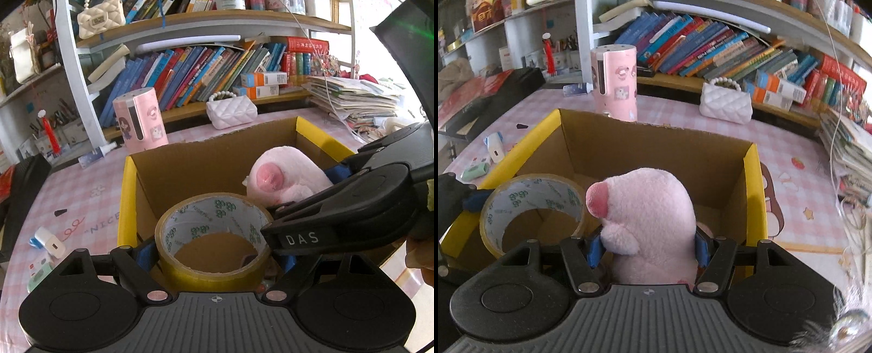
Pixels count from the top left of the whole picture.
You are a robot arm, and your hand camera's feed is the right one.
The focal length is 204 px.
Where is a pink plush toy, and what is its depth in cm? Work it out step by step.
Location: (649, 217)
Endpoints: (604, 246), (695, 218)
Apparent span = √((695 − 604)² + (246 − 218)²) = 95 px
Physical span ≈ 5.5 cm
Distance = focal length × physical span ÷ apparent span = 204 × 5.5 ÷ 95 = 11.8 cm
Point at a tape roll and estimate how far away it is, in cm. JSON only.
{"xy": [530, 206], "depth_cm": 16.7}
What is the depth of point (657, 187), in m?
0.113
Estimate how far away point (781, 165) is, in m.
0.343
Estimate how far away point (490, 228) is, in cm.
11.9
